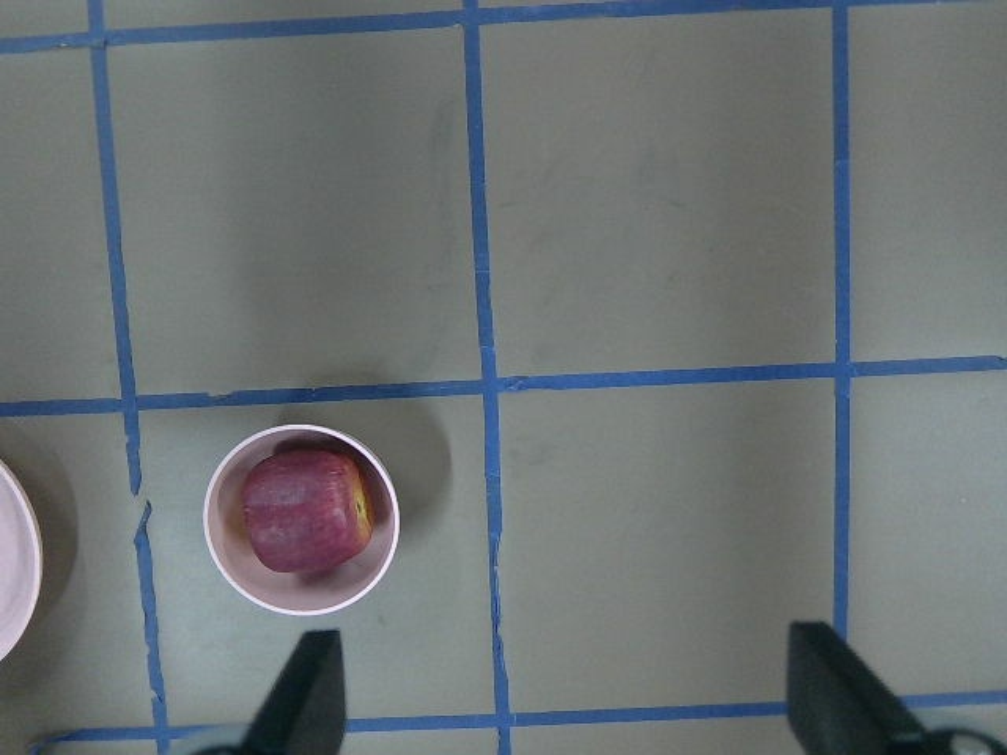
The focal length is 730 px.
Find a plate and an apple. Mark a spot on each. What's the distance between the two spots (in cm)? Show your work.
Plate: pixel (19, 526), depth ≈ 49.5 cm
Apple: pixel (302, 496), depth ≈ 43.1 cm
Offset in the image plane ≈ 21.3 cm
Depth offset = 49.5 - 43.1 = 6.4 cm
Straight-line distance = sqrt(offset in the image plane^2 + depth offset^2) = sqrt(21.3^2 + 6.4^2) = 22.2 cm
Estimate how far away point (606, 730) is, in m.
0.52
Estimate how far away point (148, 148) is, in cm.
47.3
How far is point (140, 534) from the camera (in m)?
0.50
